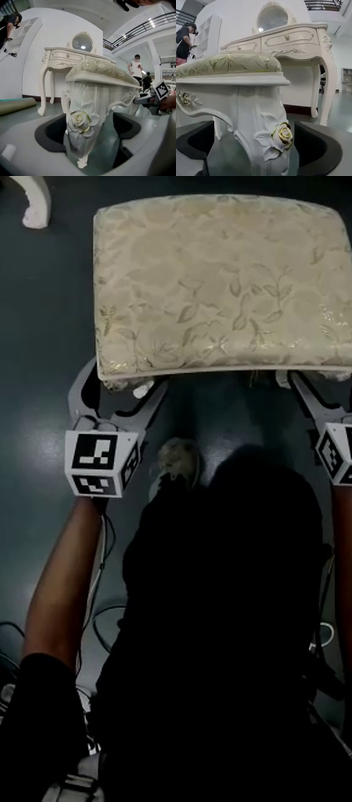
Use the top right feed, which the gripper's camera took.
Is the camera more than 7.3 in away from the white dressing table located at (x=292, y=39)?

yes

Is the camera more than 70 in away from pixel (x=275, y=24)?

no

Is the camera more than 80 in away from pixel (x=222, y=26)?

no

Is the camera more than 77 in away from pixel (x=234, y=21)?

no

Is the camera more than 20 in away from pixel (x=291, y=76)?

yes

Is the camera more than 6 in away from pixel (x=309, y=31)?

yes

